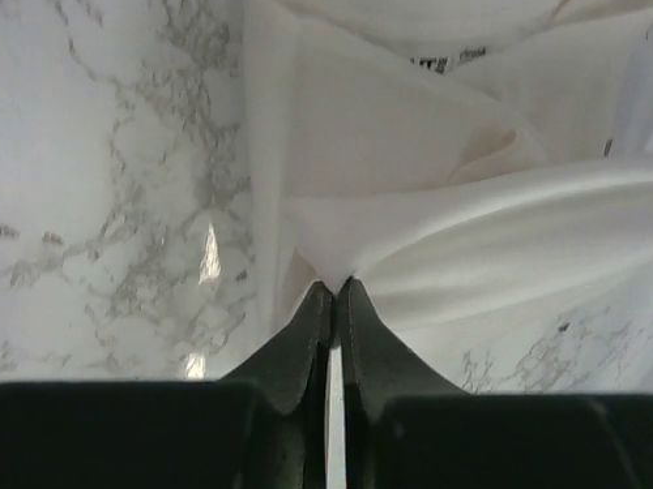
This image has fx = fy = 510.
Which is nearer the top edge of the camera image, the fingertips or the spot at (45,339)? the fingertips
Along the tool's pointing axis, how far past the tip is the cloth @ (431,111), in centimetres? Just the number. 13.7
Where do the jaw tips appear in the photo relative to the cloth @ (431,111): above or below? below
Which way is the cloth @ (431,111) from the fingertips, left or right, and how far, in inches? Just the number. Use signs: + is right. 1.9
